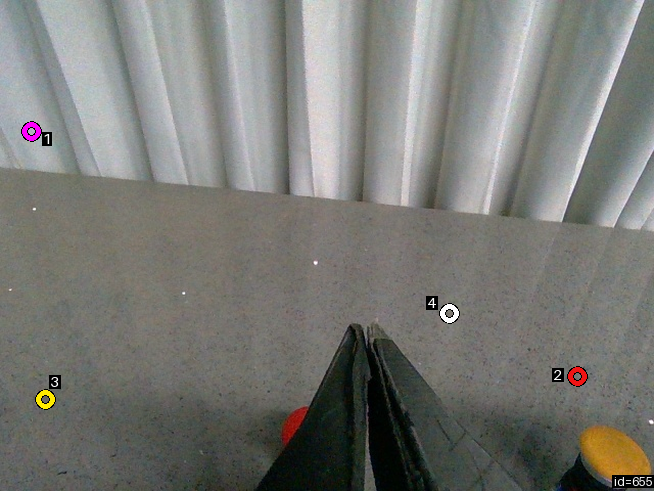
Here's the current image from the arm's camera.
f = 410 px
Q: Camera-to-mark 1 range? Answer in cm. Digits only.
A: 75
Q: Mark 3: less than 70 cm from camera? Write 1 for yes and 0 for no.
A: 1
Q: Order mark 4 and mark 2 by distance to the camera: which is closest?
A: mark 2
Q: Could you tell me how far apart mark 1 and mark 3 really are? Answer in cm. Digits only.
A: 60
